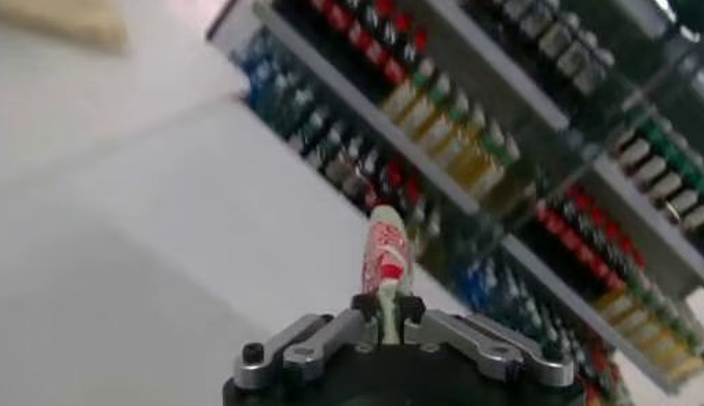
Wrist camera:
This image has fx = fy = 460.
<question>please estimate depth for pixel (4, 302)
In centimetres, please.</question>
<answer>Approximately 22.8 cm.</answer>
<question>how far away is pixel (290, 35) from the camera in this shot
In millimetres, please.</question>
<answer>Estimated at 1277 mm.</answer>
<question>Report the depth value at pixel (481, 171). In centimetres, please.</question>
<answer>Somewhere near 137.5 cm.</answer>
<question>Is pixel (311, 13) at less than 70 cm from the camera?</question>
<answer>no</answer>
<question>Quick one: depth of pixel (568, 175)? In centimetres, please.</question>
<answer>About 119.8 cm.</answer>
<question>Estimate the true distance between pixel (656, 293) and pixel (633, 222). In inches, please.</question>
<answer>About 12.9 in.</answer>
